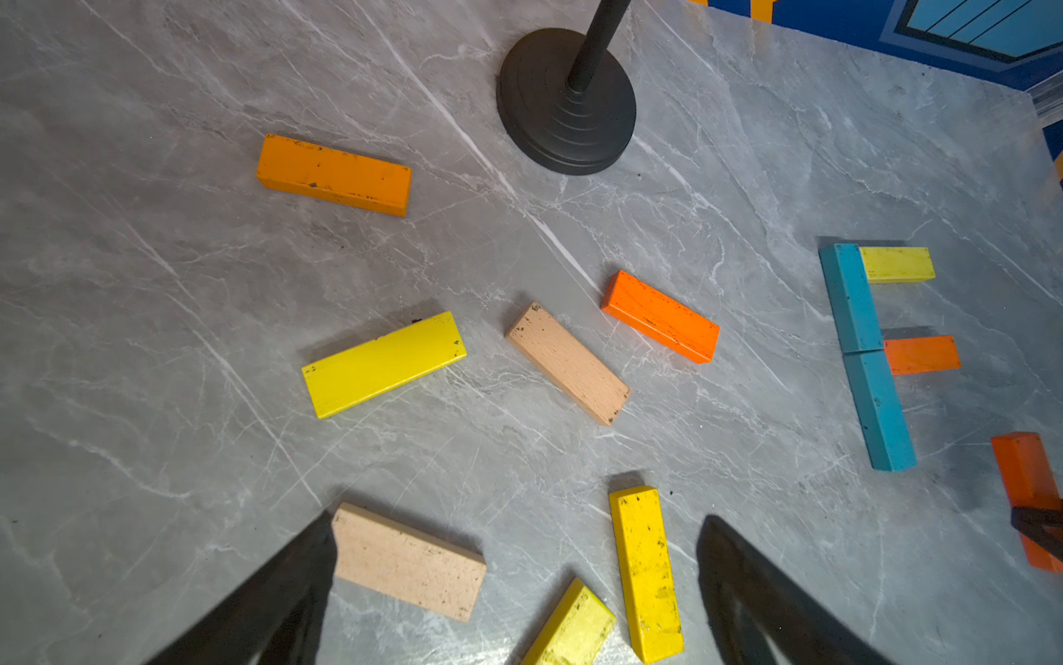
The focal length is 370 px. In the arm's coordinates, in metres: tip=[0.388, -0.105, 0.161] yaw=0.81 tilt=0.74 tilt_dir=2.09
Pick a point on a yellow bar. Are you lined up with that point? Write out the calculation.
Yellow bar: pixel (400, 356)
Where the gripper would land if lowered straight down: (461, 469)
Error right in the picture ≈ -0.039 m
Error up in the picture ≈ 0.063 m
Picture right, in the arm's axes = (cos(yaw), sin(yaw)) = (cos(0.81), sin(0.81)) = (0.689, 0.724)
Picture up, in the arm's axes = (-sin(yaw), cos(yaw)) = (-0.724, 0.689)
Move = error right × picture right + error up × picture up = -0.039 × (0.689, 0.724) + 0.063 × (-0.724, 0.689) = (-0.072, 0.015) m
Target = tip + move = (0.388, -0.105) + (-0.072, 0.015) = (0.316, -0.090) m
Distance to move = √((-0.072)² + 0.015²) = 0.074 m
Lined up (within 0.02 m)? 0.074 ≥ 0.02, so no
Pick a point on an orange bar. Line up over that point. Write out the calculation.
Orange bar: pixel (920, 354)
Where the gripper would land if lowered straight down: (461, 469)
Error right in the picture ≈ 0.400 m
Error up in the picture ≈ 0.082 m
Picture right, in the arm's axes = (cos(yaw), sin(yaw)) = (cos(0.81), sin(0.81)) = (0.689, 0.724)
Picture up, in the arm's axes = (-sin(yaw), cos(yaw)) = (-0.724, 0.689)
Move = error right × picture right + error up × picture up = 0.400 × (0.689, 0.724) + 0.082 × (-0.724, 0.689) = (0.216, 0.346) m
Target = tip + move = (0.388, -0.105) + (0.216, 0.346) = (0.604, 0.241) m
Distance to move = √(0.216² + 0.346²) = 0.408 m
Lined up before the move (within 0.02 m)? 0.408 ≥ 0.02, so no
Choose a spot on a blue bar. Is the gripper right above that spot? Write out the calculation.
Blue bar: pixel (839, 257)
Where the gripper would land if lowered straight down: (461, 469)
Error right in the picture ≈ 0.322 m
Error up in the picture ≈ 0.159 m
Picture right, in the arm's axes = (cos(yaw), sin(yaw)) = (cos(0.81), sin(0.81)) = (0.689, 0.724)
Picture up, in the arm's axes = (-sin(yaw), cos(yaw)) = (-0.724, 0.689)
Move = error right × picture right + error up × picture up = 0.322 × (0.689, 0.724) + 0.159 × (-0.724, 0.689) = (0.107, 0.343) m
Target = tip + move = (0.388, -0.105) + (0.107, 0.343) = (0.495, 0.238) m
Distance to move = √(0.107² + 0.343²) = 0.359 m
Lined up (within 0.02 m)? 0.359 ≥ 0.02, so no
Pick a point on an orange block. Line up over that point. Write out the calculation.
Orange block: pixel (636, 303)
Where the gripper would land if lowered straight down: (461, 469)
Error right in the picture ≈ 0.121 m
Error up in the picture ≈ 0.105 m
Picture right, in the arm's axes = (cos(yaw), sin(yaw)) = (cos(0.81), sin(0.81)) = (0.689, 0.724)
Picture up, in the arm's axes = (-sin(yaw), cos(yaw)) = (-0.724, 0.689)
Move = error right × picture right + error up × picture up = 0.121 × (0.689, 0.724) + 0.105 × (-0.724, 0.689) = (0.007, 0.160) m
Target = tip + move = (0.388, -0.105) + (0.007, 0.160) = (0.395, 0.055) m
Distance to move = √(0.007² + 0.160²) = 0.160 m
Lined up before the move (within 0.02 m)? 0.160 ≥ 0.02, so no
